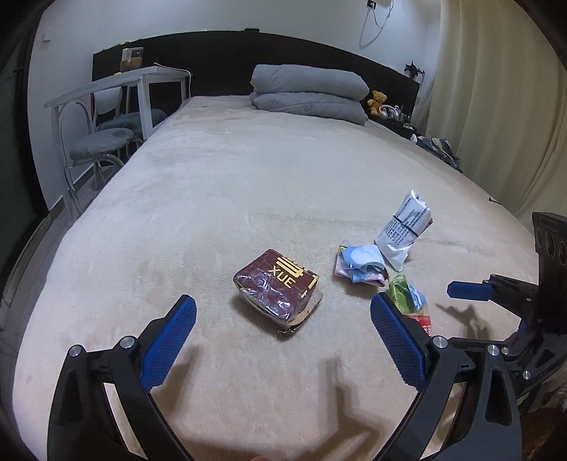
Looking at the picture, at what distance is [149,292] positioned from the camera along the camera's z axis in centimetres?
15.5

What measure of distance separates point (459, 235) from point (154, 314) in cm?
46.1

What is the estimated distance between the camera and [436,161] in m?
0.883

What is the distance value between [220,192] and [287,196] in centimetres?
9.0

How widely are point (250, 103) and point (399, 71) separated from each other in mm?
1651

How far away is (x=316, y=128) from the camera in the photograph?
30.03 inches

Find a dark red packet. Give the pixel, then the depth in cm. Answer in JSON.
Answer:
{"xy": [278, 289], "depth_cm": 15.8}

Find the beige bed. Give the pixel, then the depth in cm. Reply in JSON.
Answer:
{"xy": [220, 198], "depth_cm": 26.2}

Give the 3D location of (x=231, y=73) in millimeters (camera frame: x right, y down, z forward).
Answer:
(-407, -1236, 1281)

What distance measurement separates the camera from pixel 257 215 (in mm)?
244

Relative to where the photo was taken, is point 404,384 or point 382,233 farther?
point 382,233

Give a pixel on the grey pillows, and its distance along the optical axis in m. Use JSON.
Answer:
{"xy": [308, 96], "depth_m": 1.013}

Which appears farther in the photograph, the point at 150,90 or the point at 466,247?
the point at 150,90

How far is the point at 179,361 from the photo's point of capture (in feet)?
0.397

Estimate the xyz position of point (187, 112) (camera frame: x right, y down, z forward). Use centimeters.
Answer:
(-43.5, -55.4, 79.4)

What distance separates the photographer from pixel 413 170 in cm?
54.6

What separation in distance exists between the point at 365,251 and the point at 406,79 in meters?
2.399

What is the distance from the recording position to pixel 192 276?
0.568 ft

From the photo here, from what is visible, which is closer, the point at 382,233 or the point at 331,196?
the point at 382,233

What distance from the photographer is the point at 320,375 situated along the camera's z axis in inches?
5.22
